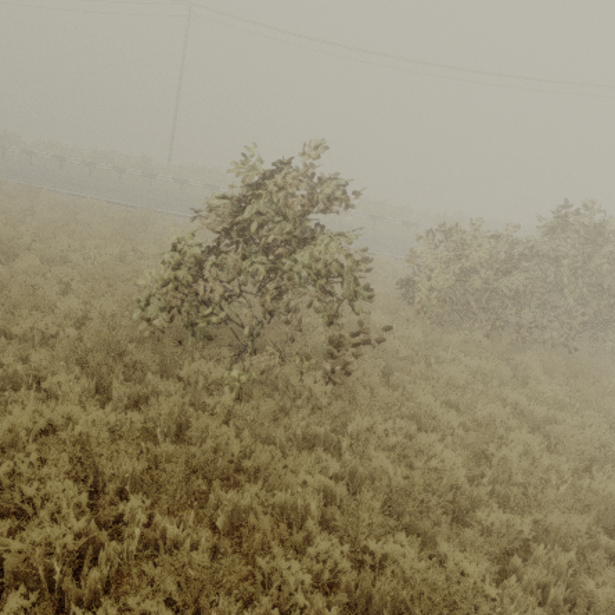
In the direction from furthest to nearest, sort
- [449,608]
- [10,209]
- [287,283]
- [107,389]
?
[10,209] → [287,283] → [107,389] → [449,608]

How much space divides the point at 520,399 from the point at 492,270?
3.97 meters

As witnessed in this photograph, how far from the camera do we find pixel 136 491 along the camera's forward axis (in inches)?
186

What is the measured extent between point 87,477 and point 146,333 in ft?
9.09

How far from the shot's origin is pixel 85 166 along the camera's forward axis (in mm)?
28326

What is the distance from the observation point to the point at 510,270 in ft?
37.1

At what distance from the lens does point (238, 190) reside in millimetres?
26329

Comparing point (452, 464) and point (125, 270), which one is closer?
point (452, 464)

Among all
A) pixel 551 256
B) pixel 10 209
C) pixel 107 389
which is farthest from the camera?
pixel 10 209

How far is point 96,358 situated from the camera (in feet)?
19.6

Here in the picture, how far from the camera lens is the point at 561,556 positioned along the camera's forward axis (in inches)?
189

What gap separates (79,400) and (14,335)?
2.30 meters

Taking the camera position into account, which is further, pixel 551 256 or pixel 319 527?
pixel 551 256

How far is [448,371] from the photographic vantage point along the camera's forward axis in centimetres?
850

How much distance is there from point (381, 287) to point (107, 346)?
29.2 feet

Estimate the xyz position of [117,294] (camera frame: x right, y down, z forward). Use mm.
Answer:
(-3741, -266, 8317)

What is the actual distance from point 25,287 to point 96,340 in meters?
3.95

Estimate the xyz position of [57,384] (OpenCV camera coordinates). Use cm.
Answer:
(-326, 100, 551)

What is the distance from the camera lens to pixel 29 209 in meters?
15.1

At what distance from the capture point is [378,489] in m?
5.15

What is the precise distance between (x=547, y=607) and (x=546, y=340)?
8077 millimetres

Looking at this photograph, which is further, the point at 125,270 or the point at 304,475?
the point at 125,270

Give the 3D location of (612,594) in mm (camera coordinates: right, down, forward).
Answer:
(2643, 2507, 4298)
